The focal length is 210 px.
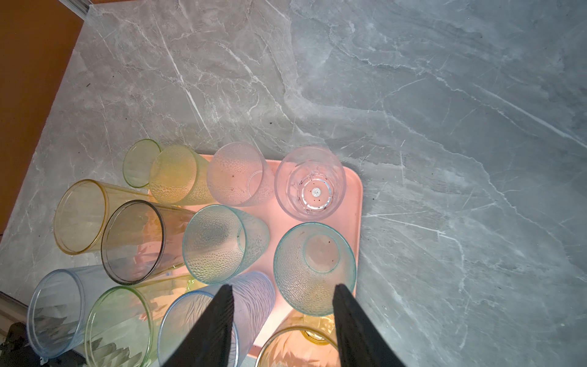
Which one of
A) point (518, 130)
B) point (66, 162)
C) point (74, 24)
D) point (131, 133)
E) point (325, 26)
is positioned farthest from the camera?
point (74, 24)

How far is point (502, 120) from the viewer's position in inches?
11.26

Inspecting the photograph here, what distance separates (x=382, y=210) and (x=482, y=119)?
186mm

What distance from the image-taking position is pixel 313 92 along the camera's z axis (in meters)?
0.363

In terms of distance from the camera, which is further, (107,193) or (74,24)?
(74,24)

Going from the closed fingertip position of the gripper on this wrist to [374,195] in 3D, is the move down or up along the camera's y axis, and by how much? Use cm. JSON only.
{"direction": "up", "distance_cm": 2.9}

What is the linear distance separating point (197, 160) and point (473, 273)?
0.380 meters

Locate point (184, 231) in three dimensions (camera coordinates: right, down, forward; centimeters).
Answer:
(-12.3, 5.9, 24.7)

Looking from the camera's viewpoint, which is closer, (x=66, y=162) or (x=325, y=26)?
(x=325, y=26)

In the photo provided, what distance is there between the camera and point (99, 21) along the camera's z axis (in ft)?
1.810

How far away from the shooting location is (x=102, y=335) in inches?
8.49

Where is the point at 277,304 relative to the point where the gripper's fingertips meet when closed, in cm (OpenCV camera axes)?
(-1.6, 12.3, 21.3)

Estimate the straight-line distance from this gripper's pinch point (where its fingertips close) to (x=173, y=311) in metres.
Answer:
0.162

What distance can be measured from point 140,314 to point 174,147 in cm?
18.7

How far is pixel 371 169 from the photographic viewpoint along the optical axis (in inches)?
12.41

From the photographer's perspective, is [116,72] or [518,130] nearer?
[518,130]

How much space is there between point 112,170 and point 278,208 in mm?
379

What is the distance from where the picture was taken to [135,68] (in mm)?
482

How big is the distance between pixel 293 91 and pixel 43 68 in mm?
699

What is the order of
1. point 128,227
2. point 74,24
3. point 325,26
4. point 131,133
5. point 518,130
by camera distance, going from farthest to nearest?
1. point 74,24
2. point 131,133
3. point 325,26
4. point 518,130
5. point 128,227

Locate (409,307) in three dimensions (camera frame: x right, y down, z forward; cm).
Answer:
(16.1, 15.8, 27.0)

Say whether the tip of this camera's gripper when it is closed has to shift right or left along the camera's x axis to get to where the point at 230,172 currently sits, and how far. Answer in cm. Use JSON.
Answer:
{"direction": "left", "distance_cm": 7.1}

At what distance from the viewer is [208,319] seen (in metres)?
0.073

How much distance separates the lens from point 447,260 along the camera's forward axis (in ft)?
0.886

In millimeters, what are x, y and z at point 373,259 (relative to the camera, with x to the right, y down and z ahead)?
(122, 106, 291)

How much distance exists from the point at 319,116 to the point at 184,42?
35.7 cm

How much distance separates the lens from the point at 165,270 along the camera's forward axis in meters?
0.234
